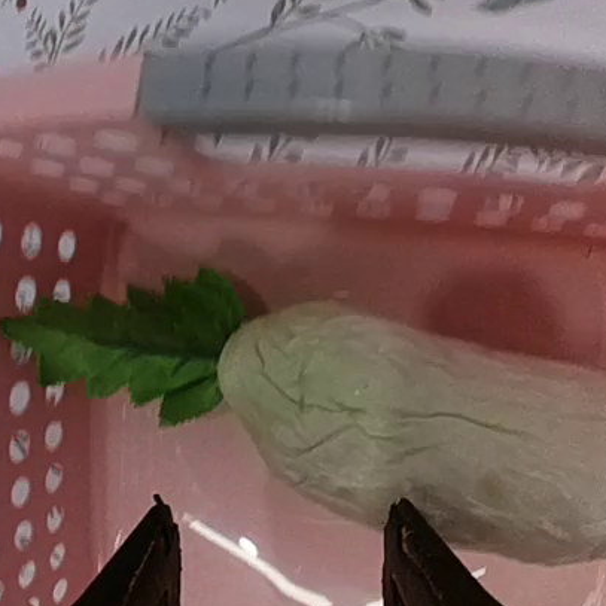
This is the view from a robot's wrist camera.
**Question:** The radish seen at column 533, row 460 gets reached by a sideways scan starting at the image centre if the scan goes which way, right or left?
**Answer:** right

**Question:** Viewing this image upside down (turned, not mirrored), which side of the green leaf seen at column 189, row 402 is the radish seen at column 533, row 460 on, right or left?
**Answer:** left

